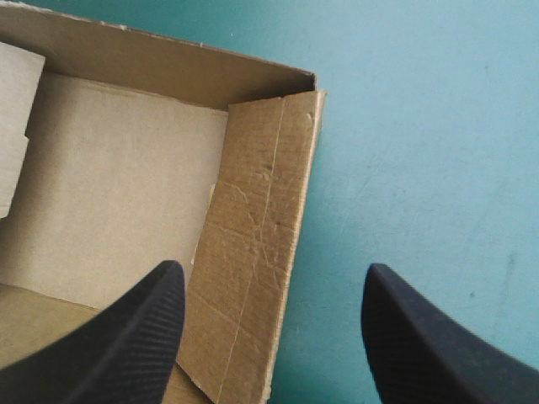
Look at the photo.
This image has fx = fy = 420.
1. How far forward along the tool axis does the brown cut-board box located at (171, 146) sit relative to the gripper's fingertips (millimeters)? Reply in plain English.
Looking down the gripper's axis, the fingertips are behind the brown cut-board box by 206 millimeters.
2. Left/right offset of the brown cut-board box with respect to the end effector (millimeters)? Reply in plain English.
Lining my fingers up with the brown cut-board box takes a sideways move of 77 millimeters left.
